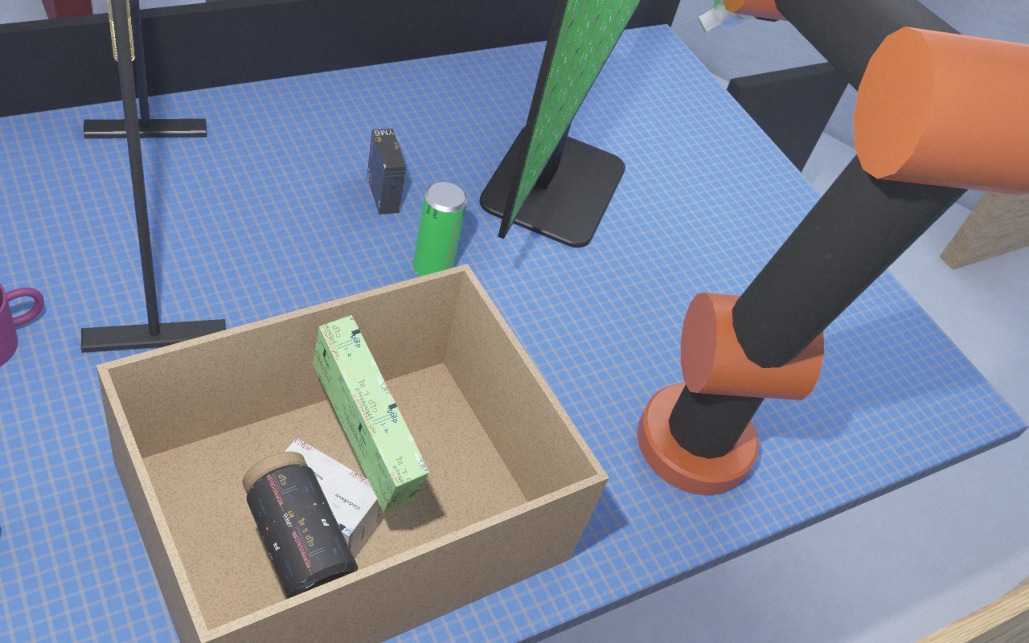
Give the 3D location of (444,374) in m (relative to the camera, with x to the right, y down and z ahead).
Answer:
(-0.085, 0.065, 1.260)

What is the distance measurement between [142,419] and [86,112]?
1.921 ft

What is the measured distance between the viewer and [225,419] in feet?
3.711

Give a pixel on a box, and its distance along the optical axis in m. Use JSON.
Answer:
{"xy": [386, 171], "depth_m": 1.362}

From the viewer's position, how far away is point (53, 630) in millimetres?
979

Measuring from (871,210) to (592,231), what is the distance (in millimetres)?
658

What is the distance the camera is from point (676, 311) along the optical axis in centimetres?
140.9

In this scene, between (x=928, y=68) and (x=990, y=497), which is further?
(x=990, y=497)

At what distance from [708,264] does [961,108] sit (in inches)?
30.45

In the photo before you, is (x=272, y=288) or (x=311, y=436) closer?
(x=311, y=436)

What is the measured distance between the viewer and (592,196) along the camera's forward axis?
1514 mm

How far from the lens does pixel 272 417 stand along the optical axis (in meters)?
1.174

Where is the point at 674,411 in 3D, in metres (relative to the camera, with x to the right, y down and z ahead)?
(0.188, 0.107, 1.221)

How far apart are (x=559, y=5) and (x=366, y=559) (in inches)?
23.34

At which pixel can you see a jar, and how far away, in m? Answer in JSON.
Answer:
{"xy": [297, 523], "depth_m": 0.944}

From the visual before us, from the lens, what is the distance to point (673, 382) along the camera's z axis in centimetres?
132.5

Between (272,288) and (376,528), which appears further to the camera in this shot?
(272,288)

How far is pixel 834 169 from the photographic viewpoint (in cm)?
321.0

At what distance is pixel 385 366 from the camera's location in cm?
121.3
